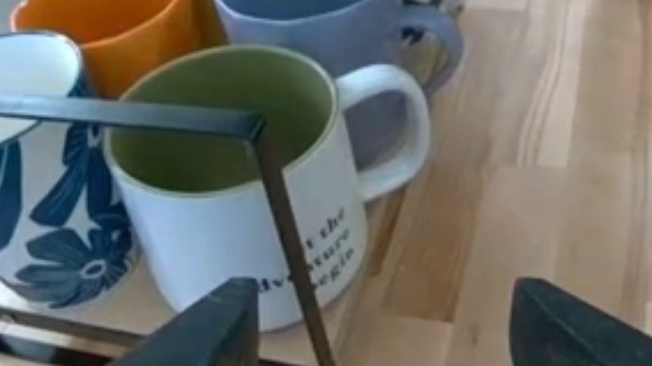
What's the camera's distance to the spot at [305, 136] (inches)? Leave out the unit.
12
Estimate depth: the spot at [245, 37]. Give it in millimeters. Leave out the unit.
340
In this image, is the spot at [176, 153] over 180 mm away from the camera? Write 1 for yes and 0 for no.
1
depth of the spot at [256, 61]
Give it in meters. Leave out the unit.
0.32
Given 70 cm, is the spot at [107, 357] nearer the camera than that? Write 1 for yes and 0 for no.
1
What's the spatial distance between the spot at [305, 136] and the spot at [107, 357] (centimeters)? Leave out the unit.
16
